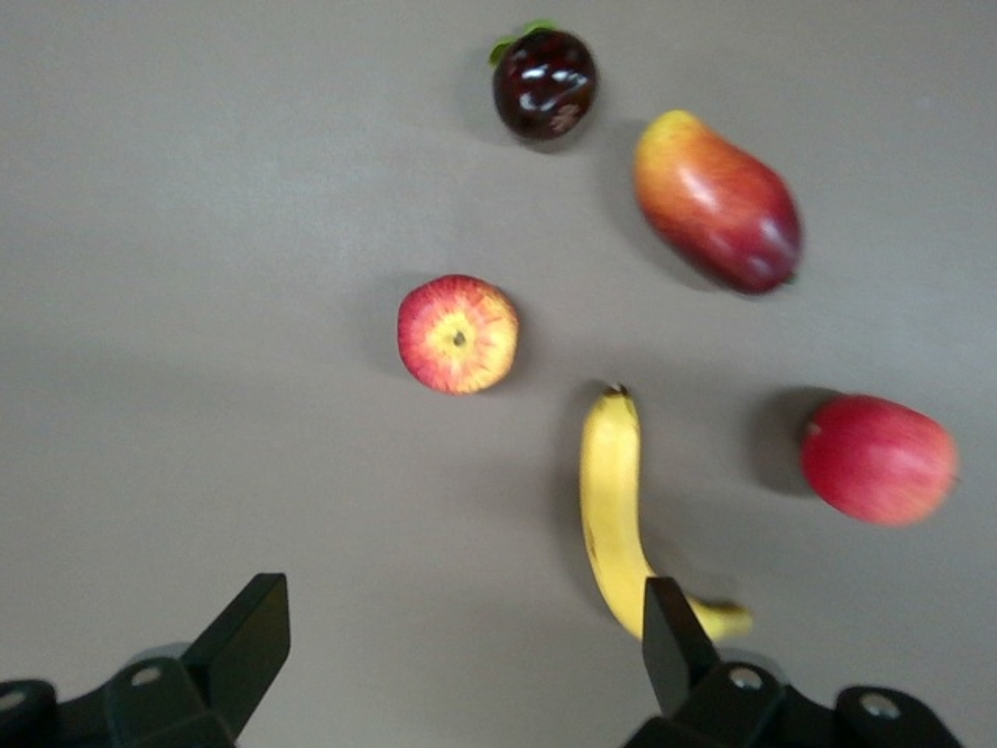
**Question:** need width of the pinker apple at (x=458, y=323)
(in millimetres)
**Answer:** 68 mm.

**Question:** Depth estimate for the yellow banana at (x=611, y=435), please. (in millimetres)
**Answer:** 377 mm.

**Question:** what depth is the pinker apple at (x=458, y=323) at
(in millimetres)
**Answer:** 341 mm.

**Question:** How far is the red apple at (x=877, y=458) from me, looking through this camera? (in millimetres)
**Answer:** 337 mm.

